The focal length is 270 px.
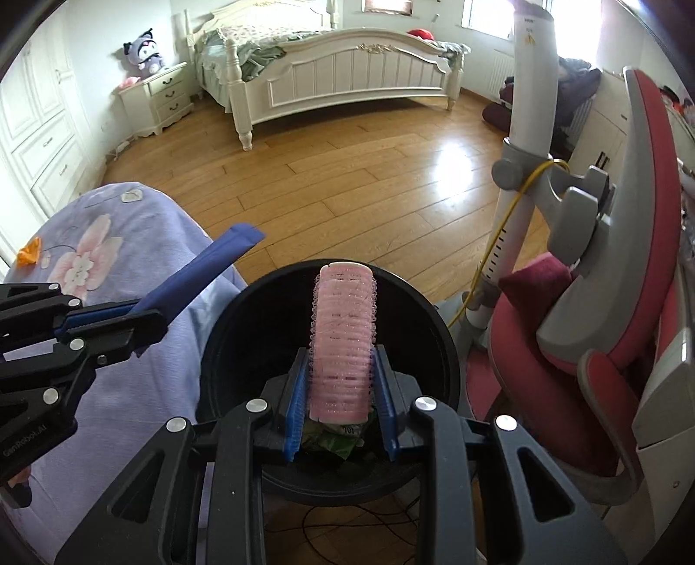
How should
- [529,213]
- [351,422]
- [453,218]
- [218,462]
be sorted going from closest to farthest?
[218,462] → [351,422] → [529,213] → [453,218]

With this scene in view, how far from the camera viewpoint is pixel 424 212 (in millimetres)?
1027

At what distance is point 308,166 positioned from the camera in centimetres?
119.0

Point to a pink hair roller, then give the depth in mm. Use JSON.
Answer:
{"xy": [342, 339], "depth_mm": 110}

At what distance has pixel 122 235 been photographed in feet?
0.679

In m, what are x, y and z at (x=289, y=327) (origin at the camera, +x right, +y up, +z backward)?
(-0.072, -0.053, -0.368)

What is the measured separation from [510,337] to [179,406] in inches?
16.14

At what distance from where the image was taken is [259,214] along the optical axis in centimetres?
99.4

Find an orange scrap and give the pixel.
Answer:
(28,254)

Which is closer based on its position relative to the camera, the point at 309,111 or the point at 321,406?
the point at 321,406

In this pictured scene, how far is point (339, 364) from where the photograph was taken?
0.106 meters

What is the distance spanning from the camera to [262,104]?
1155mm

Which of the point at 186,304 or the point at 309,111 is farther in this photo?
the point at 309,111

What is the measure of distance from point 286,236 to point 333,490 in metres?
0.846

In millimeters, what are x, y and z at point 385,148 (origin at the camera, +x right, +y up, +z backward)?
(245, 782, -1319)

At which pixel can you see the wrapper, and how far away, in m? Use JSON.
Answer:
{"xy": [208, 265], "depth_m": 0.117}

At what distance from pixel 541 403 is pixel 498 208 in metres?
0.328

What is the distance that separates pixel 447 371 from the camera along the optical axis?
250 mm

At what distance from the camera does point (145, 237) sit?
0.658 feet

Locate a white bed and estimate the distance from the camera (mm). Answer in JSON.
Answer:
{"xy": [347, 73], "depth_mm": 1248}

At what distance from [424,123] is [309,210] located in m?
1.292
